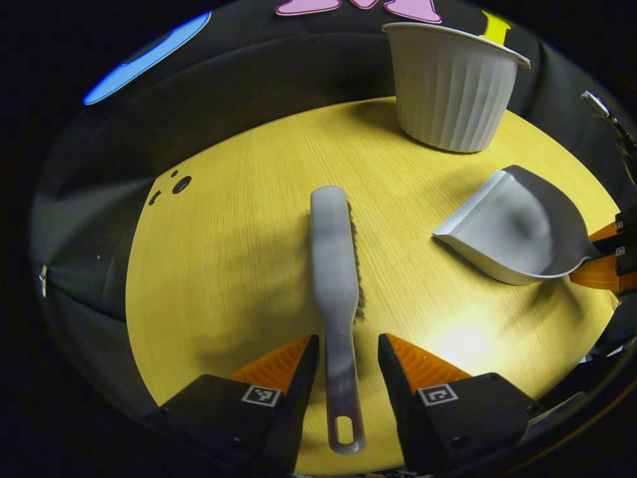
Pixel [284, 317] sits 17.0 cm from the camera.
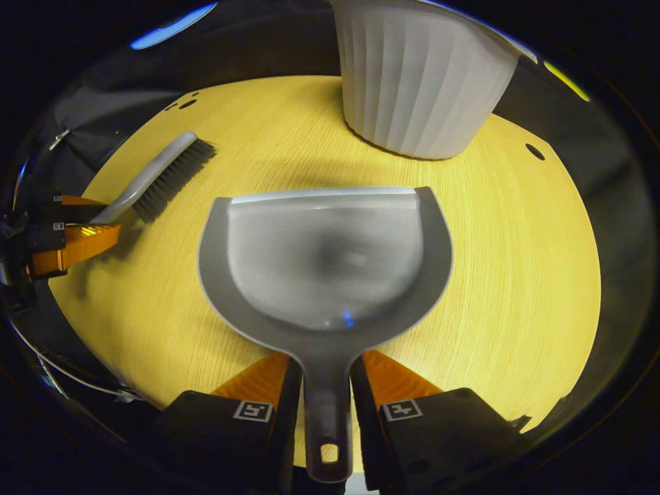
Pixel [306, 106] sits 27.1 cm from the camera.
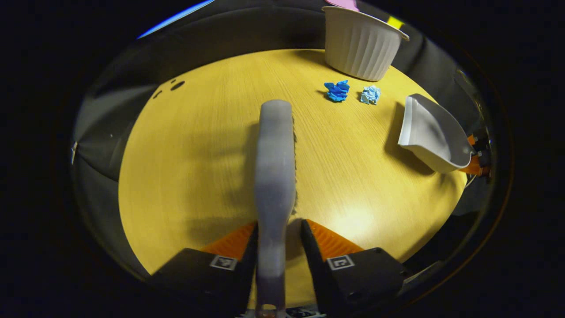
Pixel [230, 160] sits 16.7 cm from the camera.
